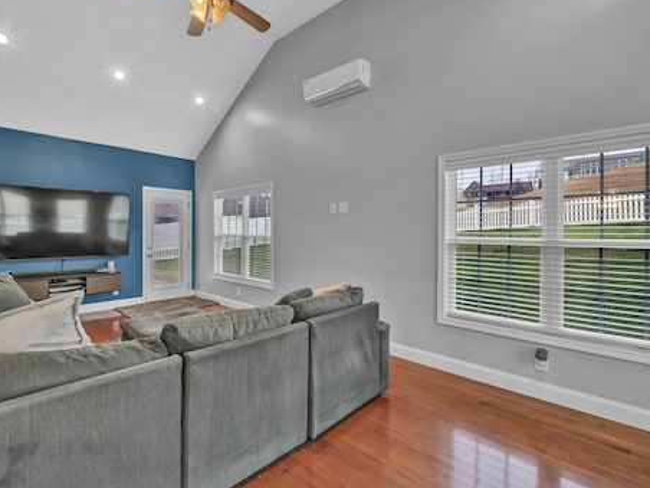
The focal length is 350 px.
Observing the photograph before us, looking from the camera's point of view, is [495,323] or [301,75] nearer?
[495,323]

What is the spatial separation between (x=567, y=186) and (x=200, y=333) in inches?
109

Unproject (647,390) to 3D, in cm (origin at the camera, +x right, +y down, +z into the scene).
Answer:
(205, 93, 255)

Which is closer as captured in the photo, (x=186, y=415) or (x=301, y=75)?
(x=186, y=415)

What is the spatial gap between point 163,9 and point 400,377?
4505 mm

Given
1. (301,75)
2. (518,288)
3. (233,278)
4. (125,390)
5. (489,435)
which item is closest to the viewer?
(125,390)

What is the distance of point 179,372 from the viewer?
1.51 meters

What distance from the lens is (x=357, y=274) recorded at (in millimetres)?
3914

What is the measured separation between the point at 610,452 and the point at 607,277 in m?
1.09

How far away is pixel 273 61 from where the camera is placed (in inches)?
184

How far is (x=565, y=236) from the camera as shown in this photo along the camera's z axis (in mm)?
2788

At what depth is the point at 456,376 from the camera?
10.7 feet

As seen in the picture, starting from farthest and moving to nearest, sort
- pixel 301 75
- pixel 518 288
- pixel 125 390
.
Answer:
pixel 301 75 → pixel 518 288 → pixel 125 390

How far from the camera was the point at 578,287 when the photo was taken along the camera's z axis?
277 centimetres

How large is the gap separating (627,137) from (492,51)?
46.4 inches

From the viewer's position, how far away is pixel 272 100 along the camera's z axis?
471cm

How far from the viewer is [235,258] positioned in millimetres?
5533

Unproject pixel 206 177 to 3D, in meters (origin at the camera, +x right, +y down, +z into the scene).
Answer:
(-2.11, -1.17, 5.89)

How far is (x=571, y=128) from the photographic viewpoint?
2680mm

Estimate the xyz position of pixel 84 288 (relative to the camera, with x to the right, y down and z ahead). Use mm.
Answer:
(-3433, 619, 4709)

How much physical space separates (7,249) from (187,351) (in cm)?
435

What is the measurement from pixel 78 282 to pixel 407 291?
438cm

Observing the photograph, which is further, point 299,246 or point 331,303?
point 299,246
